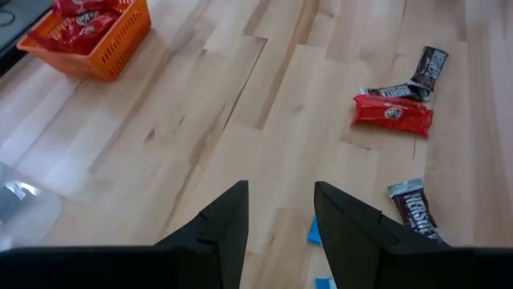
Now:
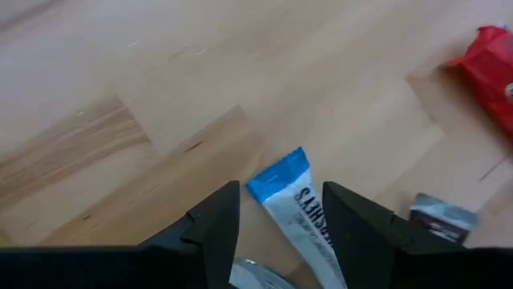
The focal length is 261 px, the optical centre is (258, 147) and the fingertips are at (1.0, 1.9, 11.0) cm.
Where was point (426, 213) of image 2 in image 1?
[399, 194]
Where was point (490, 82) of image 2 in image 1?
[377, 117]
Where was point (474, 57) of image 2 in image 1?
[361, 112]
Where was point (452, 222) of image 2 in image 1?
[413, 189]
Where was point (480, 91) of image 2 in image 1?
[377, 122]
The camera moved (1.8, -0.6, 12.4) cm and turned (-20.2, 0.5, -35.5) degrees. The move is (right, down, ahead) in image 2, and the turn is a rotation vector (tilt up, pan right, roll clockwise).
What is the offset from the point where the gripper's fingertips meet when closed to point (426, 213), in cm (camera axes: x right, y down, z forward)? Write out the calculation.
In image 1: (399, 194)
Lens distortion: small
With the camera's turn undone = (399, 194) rotated by (20.2, -0.5, 35.5) degrees = (365, 176)
Disparity in x = 365 - 426 = -61 px
Pixels from centre = 365 - 258 = 107 px
Depth = (focal length * move right - pixels from centre * move ahead) / disparity = (261 * 1.8 - 107 * 12.4) / (-61) = (469.8 - 1326.8) / (-61) = -857 / (-61) = 14.0 cm
Right of the camera: about 9.1 cm
Down from the camera: about 3.7 cm
Offset = (right, down, depth) - fingertips = (9.1, 3.7, 14.0) - (1.0, 1.9, 11.0) = (8.1, 1.8, 3.0) cm
Between the fingers? no
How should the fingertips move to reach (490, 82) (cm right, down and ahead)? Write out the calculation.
In image 1: (377, 117)
Lens distortion: small
With the camera's turn undone = (377, 117) rotated by (20.2, -0.5, 35.5) degrees = (404, 105)
Disparity in x = 404 - 490 = -86 px
Pixels from centre = 404 - 258 = 146 px
Depth = (focal length * move right - pixels from centre * move ahead) / disparity = (261 * 1.8 - 146 * 12.4) / (-86) = (469.8 - 1810.4) / (-86) = -1340.6 / (-86) = 15.6 cm
Right of the camera: about 14.1 cm
Down from the camera: about -3.9 cm
Offset = (right, down, depth) - fingertips = (14.1, -3.9, 15.6) - (1.0, 1.9, 11.0) = (13.1, -5.8, 4.6) cm
Between the fingers? no
